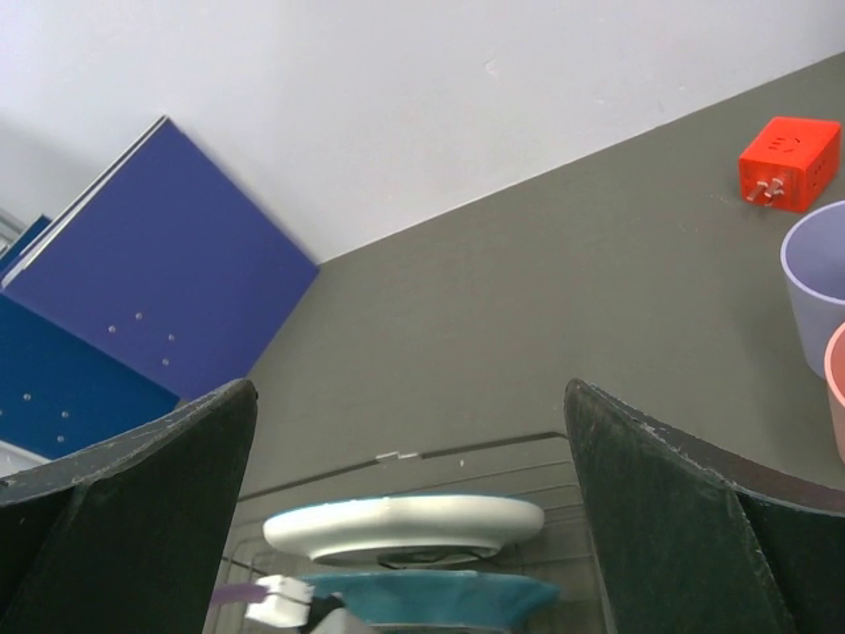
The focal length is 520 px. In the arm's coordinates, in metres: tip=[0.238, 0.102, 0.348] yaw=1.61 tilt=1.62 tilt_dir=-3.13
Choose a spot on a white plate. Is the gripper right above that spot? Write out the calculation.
White plate: pixel (403, 526)
Going straight down, the gripper lands at: (650, 632)
Offset right in the picture ≈ -0.092 m
Offset up in the picture ≈ 0.031 m
Picture right, in the arm's axes = (cos(yaw), sin(yaw)) = (cos(1.61), sin(1.61)) = (-0.039, 0.999)
Picture up, in the arm's axes = (-sin(yaw), cos(yaw)) = (-0.999, -0.039)
Move = offset right × picture right + offset up × picture up = -0.092 × (-0.039, 0.999) + 0.031 × (-0.999, -0.039) = (-0.027, -0.093) m
New position = tip + move = (0.238, 0.102) + (-0.027, -0.093) = (0.211, 0.009) m
Distance to move = √((-0.027)² + (-0.093)²) = 0.097 m
Lined up (within 0.02 m)? 0.097 ≥ 0.02, so no
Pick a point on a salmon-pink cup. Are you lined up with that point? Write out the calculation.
Salmon-pink cup: pixel (836, 383)
Going straight down, the gripper lands at: (650, 632)
Offset right in the picture ≈ 0.152 m
Offset up in the picture ≈ 0.084 m
Picture right, in the arm's axes = (cos(yaw), sin(yaw)) = (cos(1.61), sin(1.61)) = (-0.039, 0.999)
Picture up, in the arm's axes = (-sin(yaw), cos(yaw)) = (-0.999, -0.039)
Move = offset right × picture right + offset up × picture up = 0.152 × (-0.039, 0.999) + 0.084 × (-0.999, -0.039) = (-0.090, 0.149) m
New position = tip + move = (0.238, 0.102) + (-0.090, 0.149) = (0.148, 0.251) m
Distance to move = √((-0.090)² + 0.149²) = 0.174 m
Lined up (within 0.02 m)? 0.174 ≥ 0.02, so no
